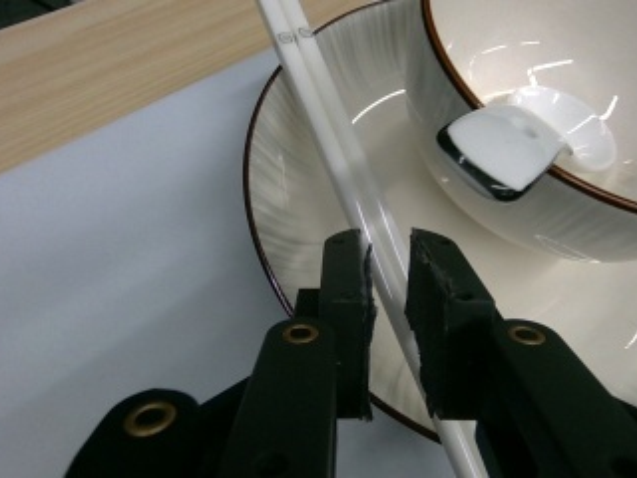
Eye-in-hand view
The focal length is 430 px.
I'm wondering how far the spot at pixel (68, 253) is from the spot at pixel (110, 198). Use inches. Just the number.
0.9
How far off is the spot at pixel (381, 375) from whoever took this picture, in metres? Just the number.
0.103
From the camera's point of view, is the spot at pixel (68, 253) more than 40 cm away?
No.
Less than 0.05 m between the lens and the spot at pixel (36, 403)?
No.
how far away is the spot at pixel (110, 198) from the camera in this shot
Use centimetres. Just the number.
16.0
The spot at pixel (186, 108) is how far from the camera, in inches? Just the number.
7.1
